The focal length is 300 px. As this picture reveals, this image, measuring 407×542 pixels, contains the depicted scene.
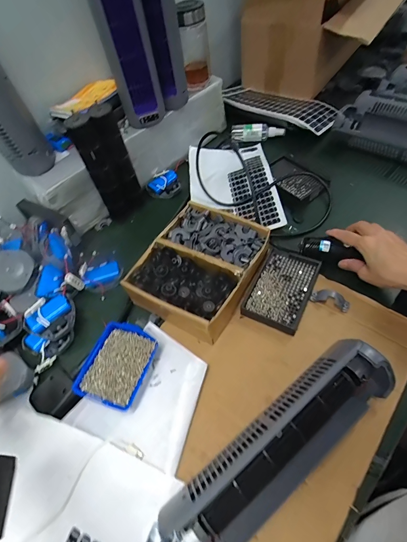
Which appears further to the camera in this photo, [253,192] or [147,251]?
[253,192]

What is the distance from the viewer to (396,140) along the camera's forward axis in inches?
24.17

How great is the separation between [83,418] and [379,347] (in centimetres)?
43.6

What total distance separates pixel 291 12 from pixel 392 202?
0.484 m

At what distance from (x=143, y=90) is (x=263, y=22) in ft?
1.366

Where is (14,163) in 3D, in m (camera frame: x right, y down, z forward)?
(-0.361, -0.205, 0.557)

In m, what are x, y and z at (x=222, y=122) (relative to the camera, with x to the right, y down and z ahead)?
(0.048, -0.387, 0.768)

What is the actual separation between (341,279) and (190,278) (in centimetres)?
25.0

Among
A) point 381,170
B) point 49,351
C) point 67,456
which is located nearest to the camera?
point 67,456

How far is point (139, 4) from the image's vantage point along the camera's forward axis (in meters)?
0.480

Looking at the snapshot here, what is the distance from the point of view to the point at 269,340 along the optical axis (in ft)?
1.505

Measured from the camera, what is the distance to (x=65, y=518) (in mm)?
350

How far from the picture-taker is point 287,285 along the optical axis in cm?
48.7

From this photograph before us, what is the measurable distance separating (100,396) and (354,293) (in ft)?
1.346

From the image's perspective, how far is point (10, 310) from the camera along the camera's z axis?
0.517 m

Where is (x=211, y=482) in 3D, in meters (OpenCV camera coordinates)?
(0.008, 0.216, 0.305)

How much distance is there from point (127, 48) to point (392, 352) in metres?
0.648

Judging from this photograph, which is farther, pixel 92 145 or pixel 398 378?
pixel 92 145

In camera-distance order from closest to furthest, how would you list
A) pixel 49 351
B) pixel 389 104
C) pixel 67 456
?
pixel 67 456 < pixel 49 351 < pixel 389 104

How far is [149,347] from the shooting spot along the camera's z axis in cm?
43.0

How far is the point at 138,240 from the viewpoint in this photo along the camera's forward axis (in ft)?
2.062

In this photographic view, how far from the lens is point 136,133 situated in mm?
613

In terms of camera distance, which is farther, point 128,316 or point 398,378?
point 128,316
